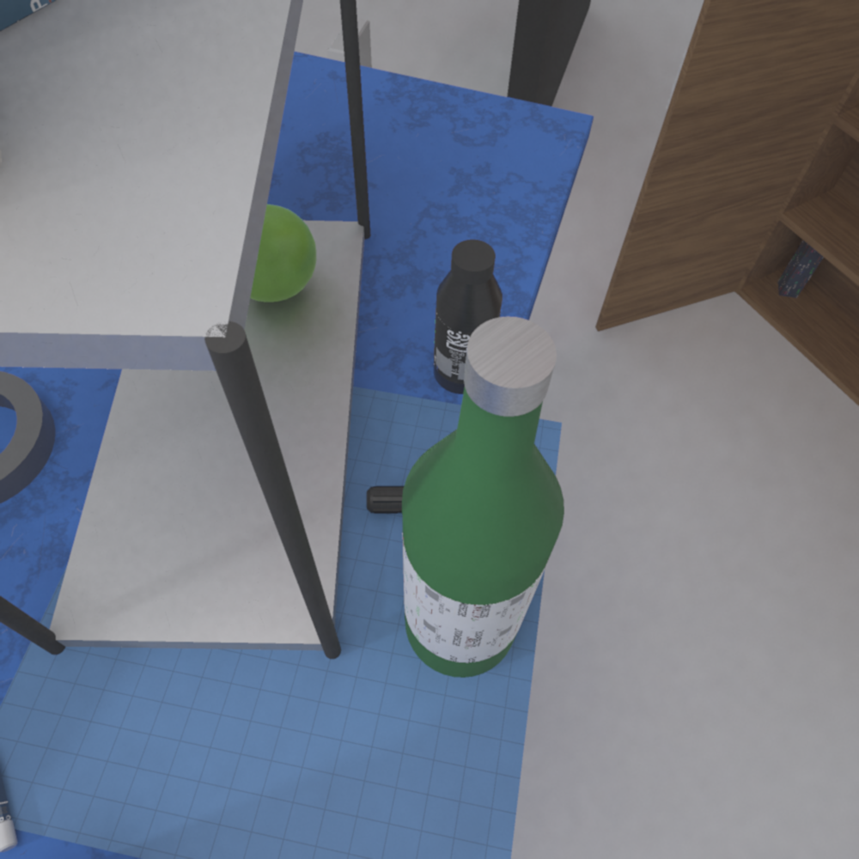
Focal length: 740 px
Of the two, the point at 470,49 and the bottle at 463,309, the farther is the point at 470,49.
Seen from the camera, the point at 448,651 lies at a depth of 43.5 centimeters.
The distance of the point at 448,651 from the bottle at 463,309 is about 23.1 centimeters.
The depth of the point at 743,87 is 118.8 centimeters.
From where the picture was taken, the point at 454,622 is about 38.5 centimeters away.
